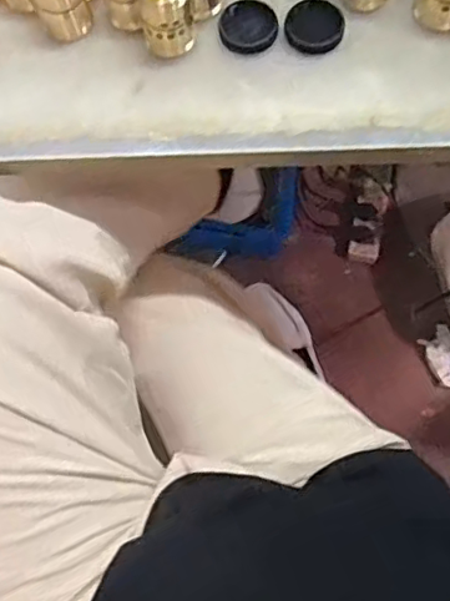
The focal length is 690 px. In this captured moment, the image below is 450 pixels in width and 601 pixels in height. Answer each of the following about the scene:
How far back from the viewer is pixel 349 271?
1.25 m

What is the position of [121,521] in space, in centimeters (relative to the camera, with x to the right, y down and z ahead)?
(-7.3, 15.7, 49.8)

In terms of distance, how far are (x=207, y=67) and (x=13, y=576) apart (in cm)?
37.9

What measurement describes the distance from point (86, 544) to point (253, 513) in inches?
4.68

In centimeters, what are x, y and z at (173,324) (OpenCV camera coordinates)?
(-4.9, 2.3, 67.1)

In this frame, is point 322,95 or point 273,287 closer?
point 322,95

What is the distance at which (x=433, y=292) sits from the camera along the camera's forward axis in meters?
1.23

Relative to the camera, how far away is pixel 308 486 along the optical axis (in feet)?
1.63

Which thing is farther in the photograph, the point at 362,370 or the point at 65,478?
the point at 362,370

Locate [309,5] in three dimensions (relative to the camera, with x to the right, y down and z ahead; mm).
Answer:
(64, -222, 514)

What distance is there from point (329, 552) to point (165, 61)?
376 millimetres

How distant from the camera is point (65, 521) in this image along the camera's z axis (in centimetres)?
47.1

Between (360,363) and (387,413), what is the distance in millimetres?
93

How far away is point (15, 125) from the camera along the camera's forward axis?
1.674ft

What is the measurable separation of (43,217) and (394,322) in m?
0.81

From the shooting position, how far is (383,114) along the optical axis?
501 mm

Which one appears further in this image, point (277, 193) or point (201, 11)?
point (277, 193)

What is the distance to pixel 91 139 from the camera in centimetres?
51.0

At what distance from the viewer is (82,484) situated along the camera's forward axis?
0.49 m

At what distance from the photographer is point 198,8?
521mm

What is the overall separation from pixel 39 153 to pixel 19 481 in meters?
0.23
